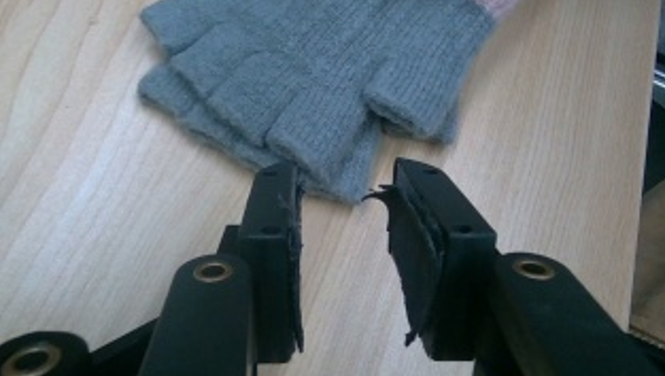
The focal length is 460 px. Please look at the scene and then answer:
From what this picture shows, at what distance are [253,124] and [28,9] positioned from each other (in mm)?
106

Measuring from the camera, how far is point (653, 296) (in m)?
0.231

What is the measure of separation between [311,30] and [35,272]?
0.136 metres

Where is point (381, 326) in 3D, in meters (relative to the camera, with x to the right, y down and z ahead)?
(0.016, 0.047, 0.154)

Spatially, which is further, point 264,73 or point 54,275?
point 264,73

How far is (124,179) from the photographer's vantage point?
6.27 inches

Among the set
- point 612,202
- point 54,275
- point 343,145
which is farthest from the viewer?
point 612,202

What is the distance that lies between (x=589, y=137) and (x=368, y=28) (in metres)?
0.106

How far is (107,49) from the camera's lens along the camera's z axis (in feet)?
0.589

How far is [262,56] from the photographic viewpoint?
0.595 ft

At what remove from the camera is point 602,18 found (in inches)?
9.23

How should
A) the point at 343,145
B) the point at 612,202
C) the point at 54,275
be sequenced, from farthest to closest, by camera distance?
1. the point at 612,202
2. the point at 343,145
3. the point at 54,275

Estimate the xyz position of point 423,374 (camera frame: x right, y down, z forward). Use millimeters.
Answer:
(30, 62, 150)

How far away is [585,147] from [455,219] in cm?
14.8

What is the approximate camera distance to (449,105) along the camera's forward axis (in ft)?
0.585

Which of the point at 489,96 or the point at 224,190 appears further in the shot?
the point at 489,96

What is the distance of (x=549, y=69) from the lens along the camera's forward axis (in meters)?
0.215

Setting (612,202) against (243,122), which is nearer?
(243,122)

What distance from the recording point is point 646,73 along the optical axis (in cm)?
22.5

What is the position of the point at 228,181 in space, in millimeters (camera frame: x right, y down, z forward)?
(-38, -2, 166)

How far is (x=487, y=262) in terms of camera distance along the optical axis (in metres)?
0.078

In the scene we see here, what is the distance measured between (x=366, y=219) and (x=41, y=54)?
0.139m

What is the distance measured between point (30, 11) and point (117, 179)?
0.275ft
